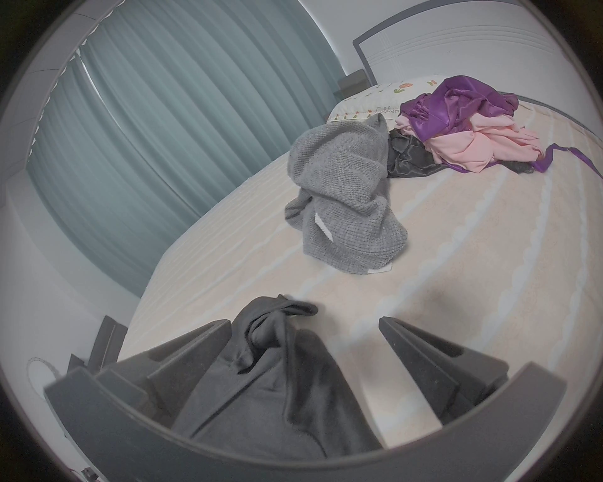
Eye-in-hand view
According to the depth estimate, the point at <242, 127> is 101.1 centimeters from the camera.
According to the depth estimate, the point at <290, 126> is 109.5 centimeters from the camera.
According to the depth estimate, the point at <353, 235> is 14.4 centimeters from the camera.
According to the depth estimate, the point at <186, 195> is 115.5 centimeters from the camera.
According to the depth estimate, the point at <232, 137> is 103.0 centimeters from the camera.
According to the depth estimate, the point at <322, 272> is 19.4 centimeters from the camera.
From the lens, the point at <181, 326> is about 27.2 centimeters away.
